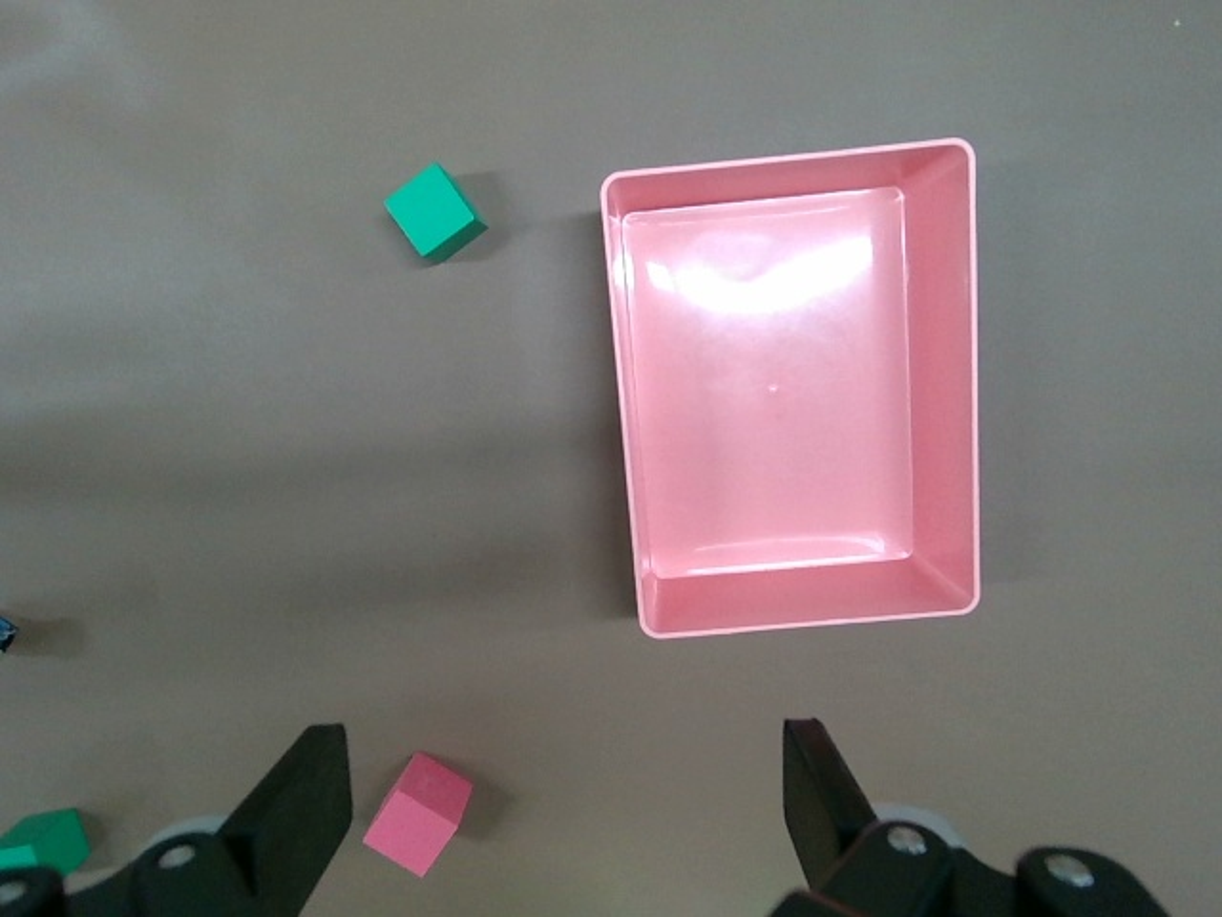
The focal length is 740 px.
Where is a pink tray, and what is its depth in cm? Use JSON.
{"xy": [795, 291], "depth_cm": 57.8}
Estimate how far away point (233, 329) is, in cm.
60.0
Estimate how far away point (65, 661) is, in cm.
65.9
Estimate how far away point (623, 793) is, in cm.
66.4
